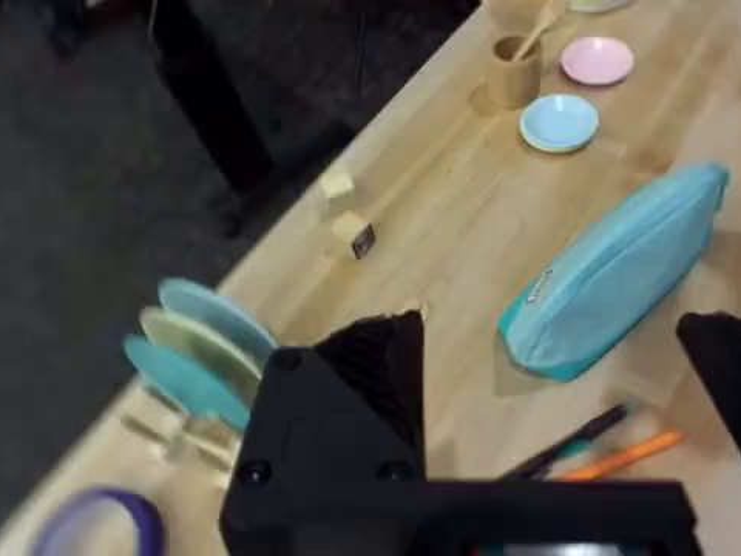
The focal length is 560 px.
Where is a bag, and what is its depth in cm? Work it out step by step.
Location: (633, 254)
Edges: (522, 365), (720, 166)
Apparent size = sqrt((720 - 522)**2 + (365 - 166)**2) = 281 px
Actual size ~ 22.1 cm
Distance = focal length * actual size / apparent size = 560 * 22.1 / 281 = 44.0 cm
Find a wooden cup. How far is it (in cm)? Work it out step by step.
Location: (513, 76)
Edges: (514, 36), (514, 107)
Apparent size = 107 - 36 = 71 px
Actual size ~ 7.4 cm
Distance = focal length * actual size / apparent size = 560 * 7.4 / 71 = 58.4 cm
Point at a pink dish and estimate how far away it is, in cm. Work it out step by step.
Location: (599, 59)
Edges: (561, 61), (633, 61)
Apparent size = 633 - 561 = 72 px
Actual size ~ 8.0 cm
Distance = focal length * actual size / apparent size = 560 * 8.0 / 72 = 62.2 cm
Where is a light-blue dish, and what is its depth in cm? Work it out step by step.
Location: (561, 121)
Edges: (519, 123), (598, 123)
Apparent size = 598 - 519 = 79 px
Actual size ~ 8.1 cm
Distance = focal length * actual size / apparent size = 560 * 8.1 / 79 = 57.4 cm
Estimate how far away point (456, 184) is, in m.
0.583
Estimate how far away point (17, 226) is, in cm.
187.7
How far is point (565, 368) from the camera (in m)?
0.440
